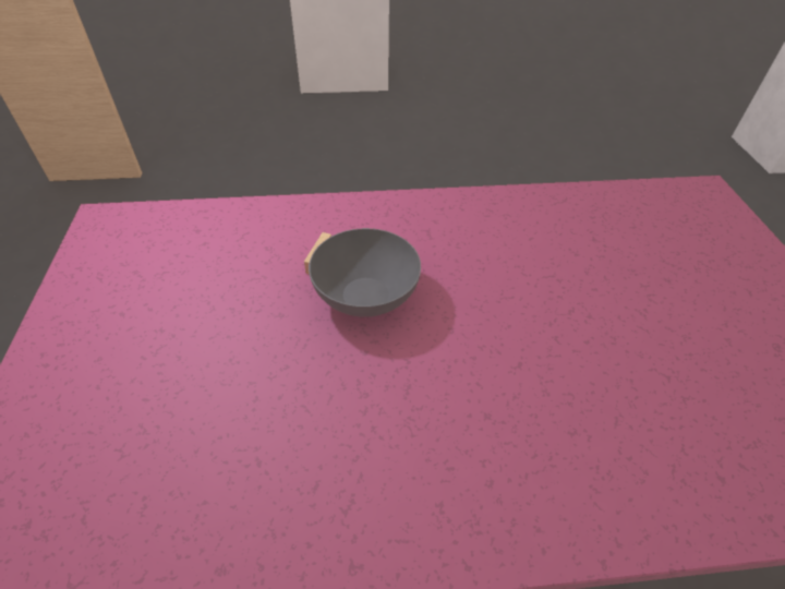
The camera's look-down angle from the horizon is 47°.
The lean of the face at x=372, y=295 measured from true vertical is 90°.
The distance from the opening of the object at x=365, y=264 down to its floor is 7.5 cm.
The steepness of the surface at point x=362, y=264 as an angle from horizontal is 40°.
